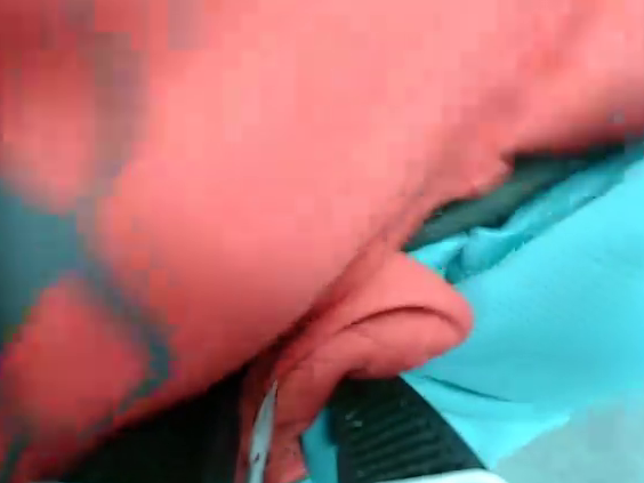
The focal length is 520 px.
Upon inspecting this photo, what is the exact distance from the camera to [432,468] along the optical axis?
81 millimetres

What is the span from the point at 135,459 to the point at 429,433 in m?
0.049

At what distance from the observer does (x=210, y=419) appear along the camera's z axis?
0.093 metres

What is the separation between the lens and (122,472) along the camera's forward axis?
0.261 ft

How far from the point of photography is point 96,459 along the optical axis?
0.268 feet

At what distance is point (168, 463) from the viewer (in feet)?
0.269

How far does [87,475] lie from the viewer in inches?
3.08

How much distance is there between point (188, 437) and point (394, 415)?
0.036 meters

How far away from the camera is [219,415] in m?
0.095

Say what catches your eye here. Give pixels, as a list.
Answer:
- teal shirt (565, 286)

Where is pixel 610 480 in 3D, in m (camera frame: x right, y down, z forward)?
(0.088, 0.073, 0.162)

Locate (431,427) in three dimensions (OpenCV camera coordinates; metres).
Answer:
(0.019, 0.032, 0.090)

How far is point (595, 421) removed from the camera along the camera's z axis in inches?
6.21
